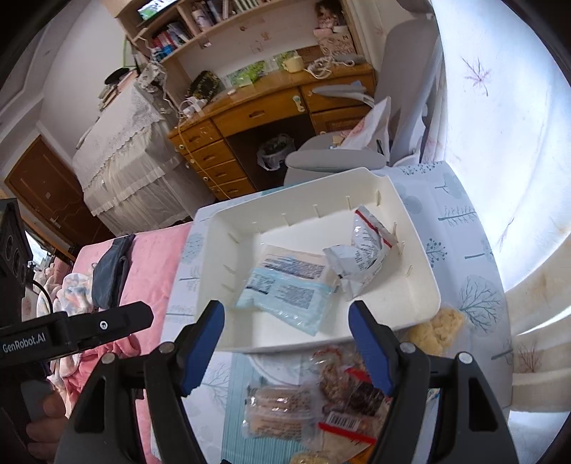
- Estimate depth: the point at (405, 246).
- The depth is 0.279 metres.
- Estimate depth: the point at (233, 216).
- The depth is 0.388 metres.
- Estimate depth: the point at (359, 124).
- The depth is 0.616 metres.
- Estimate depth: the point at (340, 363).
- The depth is 0.235 metres.
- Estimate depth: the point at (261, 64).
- The depth is 1.044 metres.
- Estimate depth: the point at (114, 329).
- The depth is 0.090 metres.
